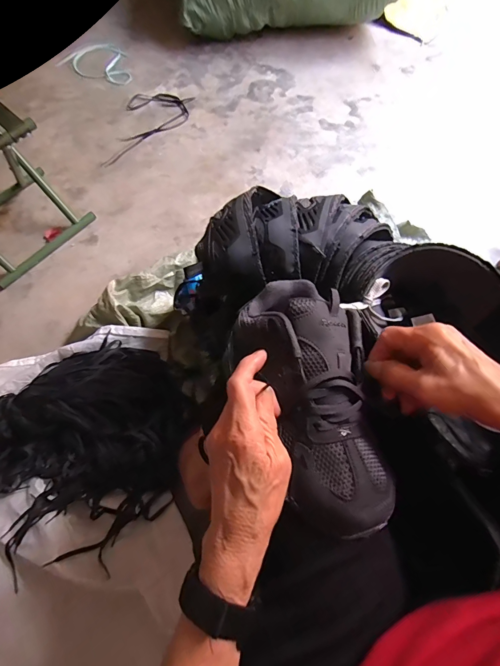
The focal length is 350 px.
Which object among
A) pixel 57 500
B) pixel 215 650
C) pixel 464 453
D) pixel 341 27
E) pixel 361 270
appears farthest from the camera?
pixel 341 27

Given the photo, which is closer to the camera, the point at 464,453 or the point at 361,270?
the point at 464,453

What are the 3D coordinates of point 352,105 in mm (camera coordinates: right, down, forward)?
(336, -742, 1139)

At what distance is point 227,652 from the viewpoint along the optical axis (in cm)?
23.5

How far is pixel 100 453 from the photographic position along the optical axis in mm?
648

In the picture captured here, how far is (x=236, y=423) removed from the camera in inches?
10.31

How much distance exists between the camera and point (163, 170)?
1.048m

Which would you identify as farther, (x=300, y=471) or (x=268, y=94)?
(x=268, y=94)

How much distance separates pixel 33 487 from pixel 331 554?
0.625 m

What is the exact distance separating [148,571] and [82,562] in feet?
0.446

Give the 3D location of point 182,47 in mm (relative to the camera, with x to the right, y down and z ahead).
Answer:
(-247, -1040, 1271)

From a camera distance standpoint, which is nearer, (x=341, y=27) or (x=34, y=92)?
(x=34, y=92)

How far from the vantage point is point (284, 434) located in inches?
12.14

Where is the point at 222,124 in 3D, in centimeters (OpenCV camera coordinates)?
(-8.7, -66.5, 111.2)

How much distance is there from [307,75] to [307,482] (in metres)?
1.372

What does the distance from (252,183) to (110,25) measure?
934 mm

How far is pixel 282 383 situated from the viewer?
31.1 cm

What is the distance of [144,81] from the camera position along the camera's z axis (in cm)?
118.6

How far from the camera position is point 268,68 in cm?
121.2

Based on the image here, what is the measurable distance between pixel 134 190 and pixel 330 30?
0.954m

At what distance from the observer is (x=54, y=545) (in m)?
0.611

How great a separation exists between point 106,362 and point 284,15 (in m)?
1.279

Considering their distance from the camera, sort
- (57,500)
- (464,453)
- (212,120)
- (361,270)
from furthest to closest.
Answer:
1. (212,120)
2. (57,500)
3. (361,270)
4. (464,453)
